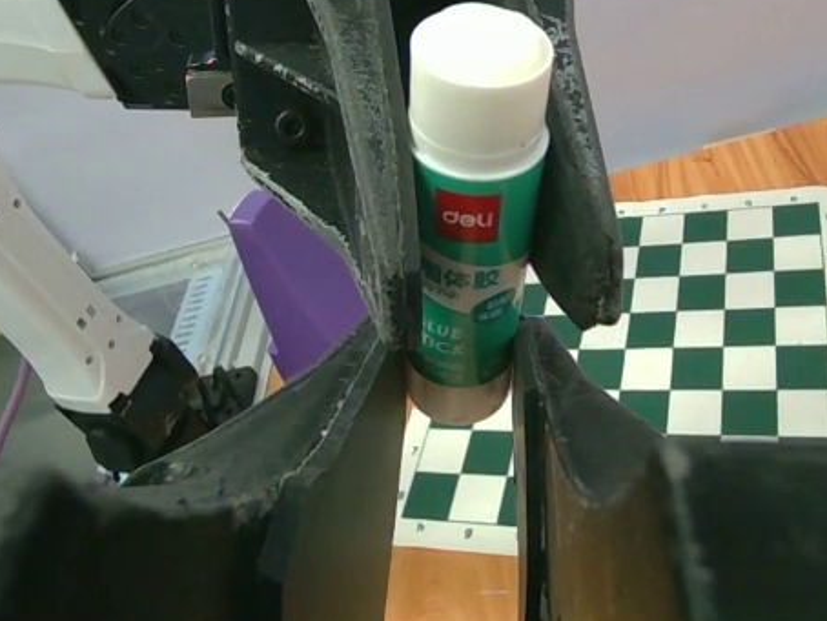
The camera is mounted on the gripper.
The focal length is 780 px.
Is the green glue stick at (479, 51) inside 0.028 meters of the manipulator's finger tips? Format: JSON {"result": false}
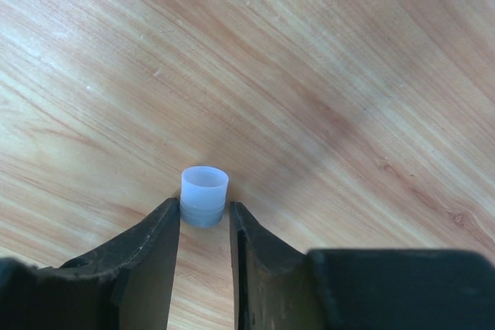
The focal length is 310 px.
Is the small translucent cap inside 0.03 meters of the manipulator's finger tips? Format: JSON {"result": true}
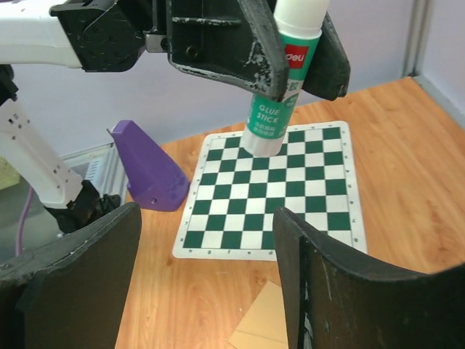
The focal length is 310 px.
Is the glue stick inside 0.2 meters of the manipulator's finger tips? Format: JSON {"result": true}
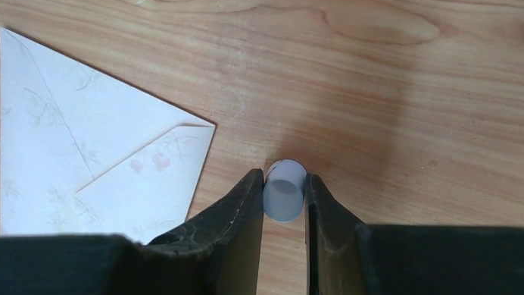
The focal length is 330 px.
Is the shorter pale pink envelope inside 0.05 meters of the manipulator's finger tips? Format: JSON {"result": false}
